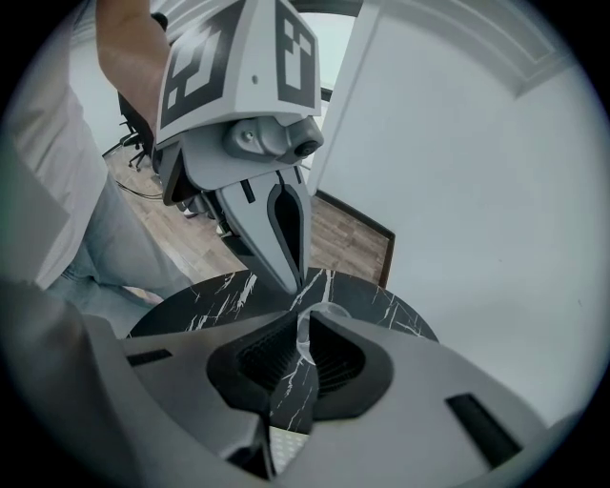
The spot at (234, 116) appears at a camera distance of 6.2 cm.
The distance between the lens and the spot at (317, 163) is 117.0 cm.
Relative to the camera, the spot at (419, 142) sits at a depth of 69.1 cm.
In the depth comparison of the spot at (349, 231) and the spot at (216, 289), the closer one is the spot at (216, 289).
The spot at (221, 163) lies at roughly 7.6 cm from the camera.
